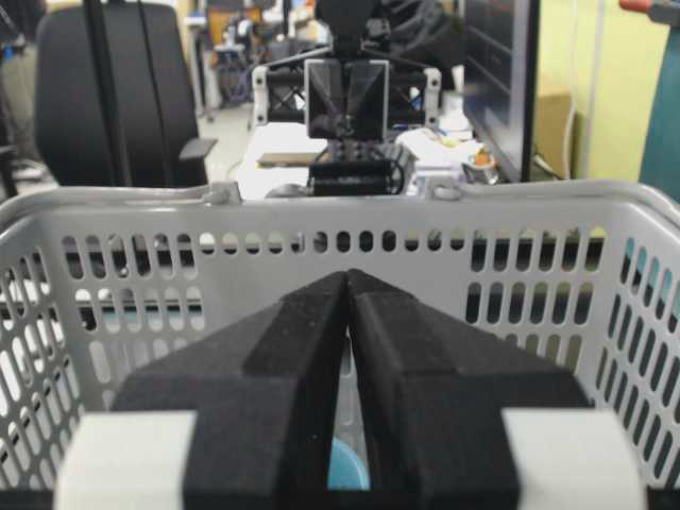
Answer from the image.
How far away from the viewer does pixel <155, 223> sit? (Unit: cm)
38.6
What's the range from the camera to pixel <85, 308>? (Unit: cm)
40.1
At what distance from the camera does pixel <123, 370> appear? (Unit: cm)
40.9
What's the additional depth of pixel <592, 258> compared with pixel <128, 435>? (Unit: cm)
30.0
